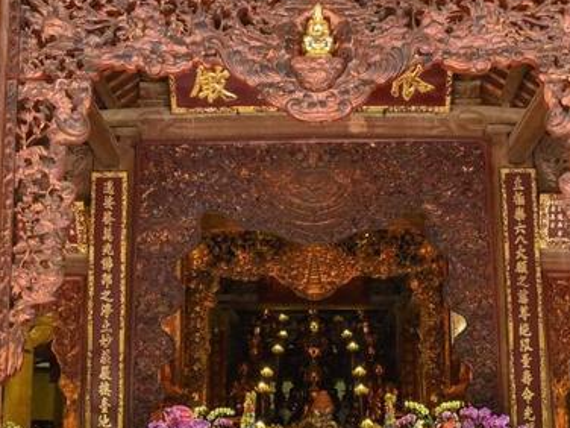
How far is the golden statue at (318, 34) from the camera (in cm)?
447.7
